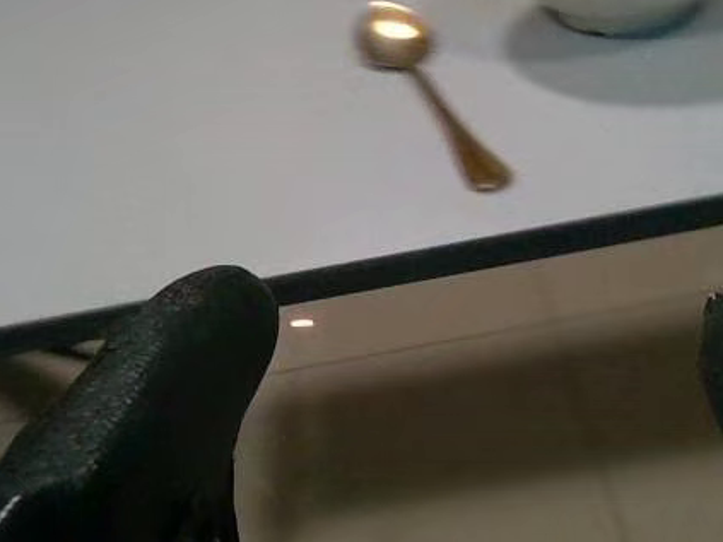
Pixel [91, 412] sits 0.07 m from the camera.
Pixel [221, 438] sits 0.08 m from the camera.
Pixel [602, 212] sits 0.26 m from the camera.
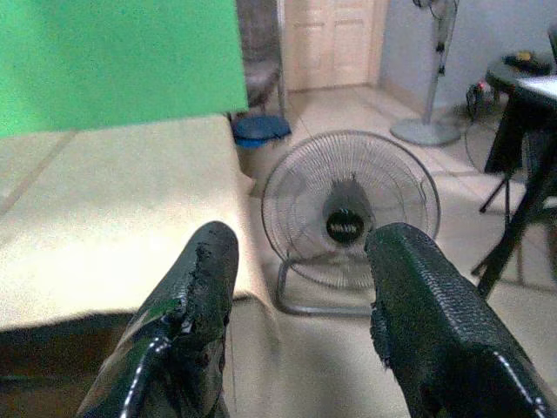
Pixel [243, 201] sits 0.37 m from the camera.
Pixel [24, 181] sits 0.41 m from the camera.
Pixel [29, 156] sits 0.46 m from the camera.
